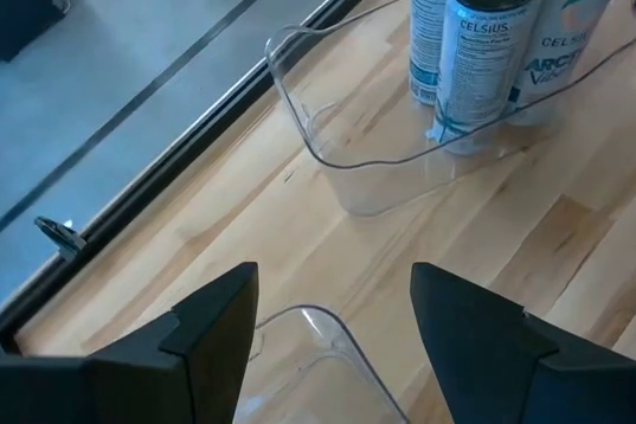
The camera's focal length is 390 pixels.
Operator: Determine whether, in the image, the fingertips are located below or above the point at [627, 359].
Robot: Above.
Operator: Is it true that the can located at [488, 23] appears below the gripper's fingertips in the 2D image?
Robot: No.
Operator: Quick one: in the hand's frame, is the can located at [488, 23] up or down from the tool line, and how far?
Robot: Up 8.6 centimeters.
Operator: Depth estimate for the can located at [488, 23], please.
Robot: 23.8 centimeters.
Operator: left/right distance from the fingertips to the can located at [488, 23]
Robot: Right 10.4 centimeters.
